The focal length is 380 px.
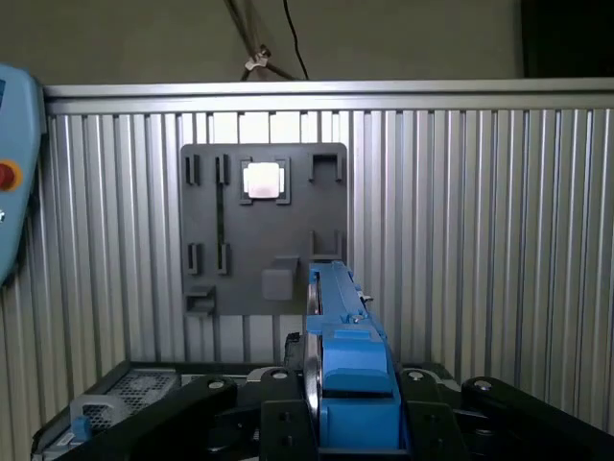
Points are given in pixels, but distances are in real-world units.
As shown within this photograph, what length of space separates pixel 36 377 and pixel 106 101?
1.214 ft

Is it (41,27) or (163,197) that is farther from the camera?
(41,27)

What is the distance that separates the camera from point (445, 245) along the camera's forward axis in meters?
0.483

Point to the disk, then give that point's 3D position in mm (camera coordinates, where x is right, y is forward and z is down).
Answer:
[350, 365], at (13, 109, 37)

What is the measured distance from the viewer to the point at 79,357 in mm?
490

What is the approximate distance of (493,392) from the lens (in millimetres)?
110

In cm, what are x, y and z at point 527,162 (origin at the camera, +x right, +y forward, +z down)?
(28.2, 48.2, -9.3)

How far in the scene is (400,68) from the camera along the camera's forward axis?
1.276 m

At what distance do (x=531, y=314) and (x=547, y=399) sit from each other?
11.9cm

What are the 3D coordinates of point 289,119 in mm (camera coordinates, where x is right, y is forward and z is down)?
(-21, 475, -145)

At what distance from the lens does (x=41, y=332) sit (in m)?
0.488

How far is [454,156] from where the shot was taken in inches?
18.82

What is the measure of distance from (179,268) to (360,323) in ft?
1.295

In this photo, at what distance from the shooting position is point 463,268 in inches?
19.06

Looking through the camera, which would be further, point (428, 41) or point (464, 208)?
point (428, 41)

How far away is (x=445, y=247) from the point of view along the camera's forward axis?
1.585ft

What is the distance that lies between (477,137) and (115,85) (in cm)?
45.9

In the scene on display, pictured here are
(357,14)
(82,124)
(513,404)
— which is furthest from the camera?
(357,14)
